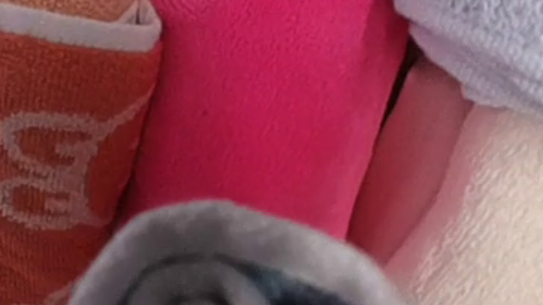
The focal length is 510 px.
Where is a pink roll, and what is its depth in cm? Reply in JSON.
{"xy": [270, 71], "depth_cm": 11.3}
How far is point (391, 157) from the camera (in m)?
0.143
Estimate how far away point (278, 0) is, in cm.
10.7
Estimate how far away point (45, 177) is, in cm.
11.8
